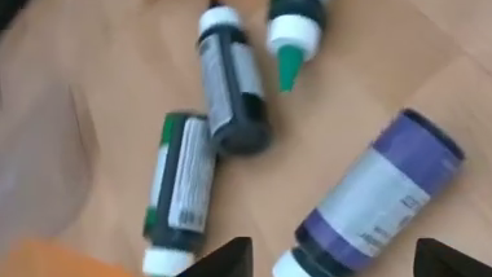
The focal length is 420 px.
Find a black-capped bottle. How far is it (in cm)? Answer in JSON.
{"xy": [231, 91], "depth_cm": 23.6}
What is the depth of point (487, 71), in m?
0.197
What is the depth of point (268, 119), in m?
0.257
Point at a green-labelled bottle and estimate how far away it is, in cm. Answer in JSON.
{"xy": [176, 193], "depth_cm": 23.6}
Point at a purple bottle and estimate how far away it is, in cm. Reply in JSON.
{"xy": [361, 219], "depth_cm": 17.2}
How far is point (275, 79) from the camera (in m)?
0.264
